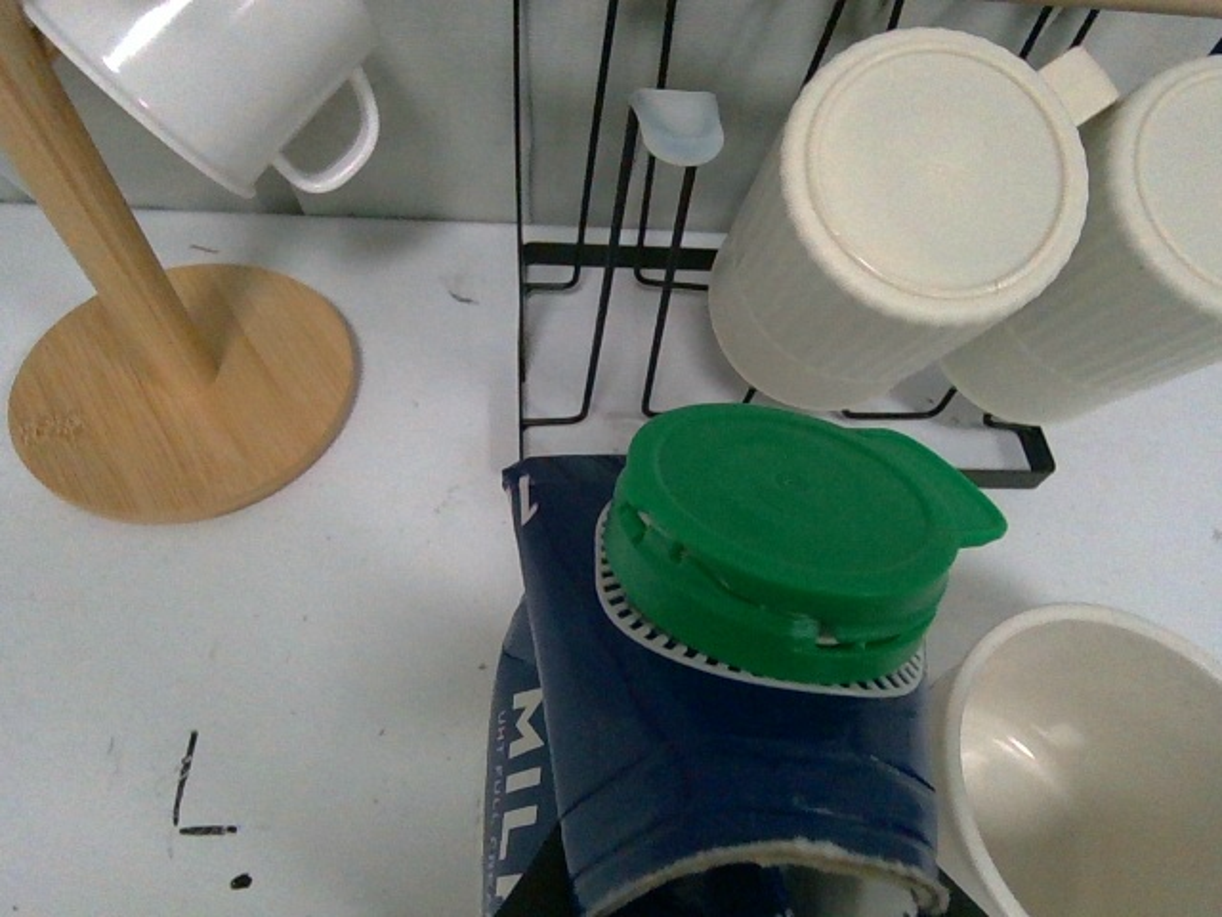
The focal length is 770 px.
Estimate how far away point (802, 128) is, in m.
0.17
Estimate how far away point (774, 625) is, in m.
0.07
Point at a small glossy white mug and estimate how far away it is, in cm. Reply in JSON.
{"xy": [212, 77], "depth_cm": 19.9}
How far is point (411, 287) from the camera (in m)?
0.35
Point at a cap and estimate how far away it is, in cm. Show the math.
Position in the image: (793, 516)
Edges: (608, 511), (947, 578)
Size in the image = √((947 - 608)² + (578 - 511)²) = 346 px
Real size ≈ 3.2 cm
Distance from the camera = focal length × real size / size in the image = 770 × 3.2 / 346 = 7.1 cm
